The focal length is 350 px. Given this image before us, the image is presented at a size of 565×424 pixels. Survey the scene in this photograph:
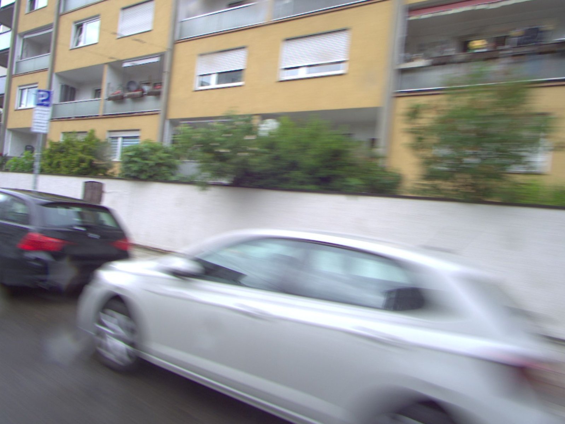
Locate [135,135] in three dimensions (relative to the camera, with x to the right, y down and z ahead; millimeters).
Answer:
(-6550, -3290, 15554)

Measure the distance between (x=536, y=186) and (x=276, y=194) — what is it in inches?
235

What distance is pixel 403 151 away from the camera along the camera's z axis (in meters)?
9.85

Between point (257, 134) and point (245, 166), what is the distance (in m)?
1.12

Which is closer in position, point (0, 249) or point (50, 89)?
point (0, 249)

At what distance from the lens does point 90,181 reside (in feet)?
37.8

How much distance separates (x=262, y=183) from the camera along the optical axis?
8276 mm

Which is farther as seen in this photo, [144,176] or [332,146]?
[144,176]

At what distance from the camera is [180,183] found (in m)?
9.51

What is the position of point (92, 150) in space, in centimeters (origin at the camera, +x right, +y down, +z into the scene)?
(-673, -210, 1235)

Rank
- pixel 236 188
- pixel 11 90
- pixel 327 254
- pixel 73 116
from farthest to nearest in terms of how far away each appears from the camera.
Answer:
1. pixel 11 90
2. pixel 73 116
3. pixel 236 188
4. pixel 327 254

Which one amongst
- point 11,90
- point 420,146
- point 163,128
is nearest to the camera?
point 420,146

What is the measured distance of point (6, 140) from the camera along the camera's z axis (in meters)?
21.3

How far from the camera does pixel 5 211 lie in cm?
467

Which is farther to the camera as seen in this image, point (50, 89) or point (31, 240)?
point (50, 89)

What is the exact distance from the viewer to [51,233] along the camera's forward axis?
4425 mm

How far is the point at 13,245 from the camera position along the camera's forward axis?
4.31 meters

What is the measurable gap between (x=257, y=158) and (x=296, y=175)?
1099mm

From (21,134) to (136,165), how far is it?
17557 millimetres

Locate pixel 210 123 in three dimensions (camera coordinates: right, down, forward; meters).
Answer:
(-1.57, -1.85, 7.63)

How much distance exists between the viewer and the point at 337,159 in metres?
7.70

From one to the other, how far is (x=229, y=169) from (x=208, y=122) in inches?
45.1

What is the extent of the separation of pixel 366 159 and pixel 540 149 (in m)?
3.21
